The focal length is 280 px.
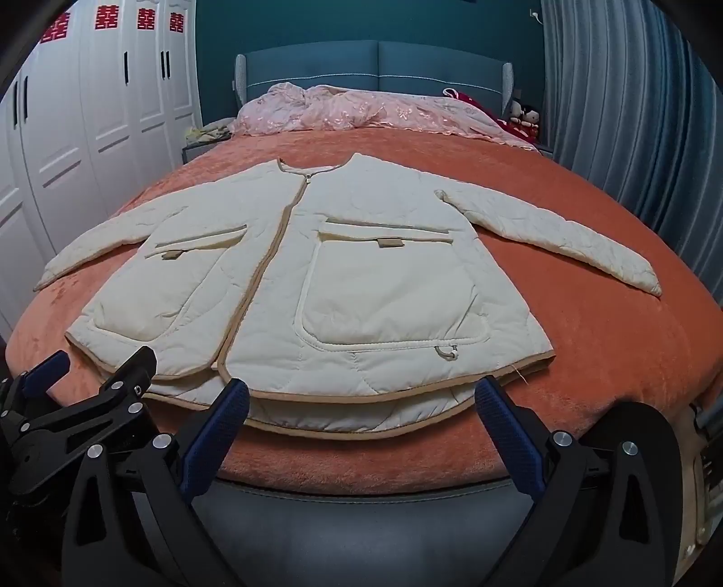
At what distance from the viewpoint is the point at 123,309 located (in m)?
0.21

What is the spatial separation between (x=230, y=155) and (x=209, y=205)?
661 mm

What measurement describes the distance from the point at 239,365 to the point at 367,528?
0.14 m

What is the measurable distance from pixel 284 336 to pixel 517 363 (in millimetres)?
180

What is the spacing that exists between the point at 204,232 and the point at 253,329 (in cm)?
22.6

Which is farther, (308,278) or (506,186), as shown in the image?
(506,186)

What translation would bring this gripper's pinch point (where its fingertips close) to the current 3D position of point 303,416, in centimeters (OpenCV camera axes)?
(-3.8, 3.6, 3.9)

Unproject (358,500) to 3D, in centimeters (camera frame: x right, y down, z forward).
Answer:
(-0.2, 12.9, 15.1)

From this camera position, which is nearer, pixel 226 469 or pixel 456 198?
pixel 226 469

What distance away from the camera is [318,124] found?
3.991 ft

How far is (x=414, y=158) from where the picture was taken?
0.74 m

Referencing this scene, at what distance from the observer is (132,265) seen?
10.88 inches

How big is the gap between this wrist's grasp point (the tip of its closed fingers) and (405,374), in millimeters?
61

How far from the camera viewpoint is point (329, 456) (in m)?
0.17

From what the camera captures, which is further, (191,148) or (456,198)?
(191,148)

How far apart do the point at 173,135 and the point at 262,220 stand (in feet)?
6.19

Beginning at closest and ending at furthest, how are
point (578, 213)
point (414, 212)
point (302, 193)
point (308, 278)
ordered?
point (308, 278), point (414, 212), point (302, 193), point (578, 213)

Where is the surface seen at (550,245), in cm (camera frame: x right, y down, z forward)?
(29.2, -9.1, 35.5)

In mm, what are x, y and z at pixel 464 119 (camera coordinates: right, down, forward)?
(577, -1027, 1241)

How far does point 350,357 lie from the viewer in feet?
0.62

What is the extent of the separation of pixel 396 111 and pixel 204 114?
1.56 m

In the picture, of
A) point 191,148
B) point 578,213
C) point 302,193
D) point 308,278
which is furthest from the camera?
point 191,148

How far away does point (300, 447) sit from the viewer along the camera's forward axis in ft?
0.56

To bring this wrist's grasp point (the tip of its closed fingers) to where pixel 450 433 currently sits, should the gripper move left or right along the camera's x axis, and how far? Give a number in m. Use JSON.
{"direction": "right", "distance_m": 0.061}

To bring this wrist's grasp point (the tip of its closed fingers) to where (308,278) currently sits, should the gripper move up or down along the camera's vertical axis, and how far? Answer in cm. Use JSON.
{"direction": "up", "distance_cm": 6.0}

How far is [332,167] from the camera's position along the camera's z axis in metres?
0.56

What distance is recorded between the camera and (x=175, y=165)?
1.48m
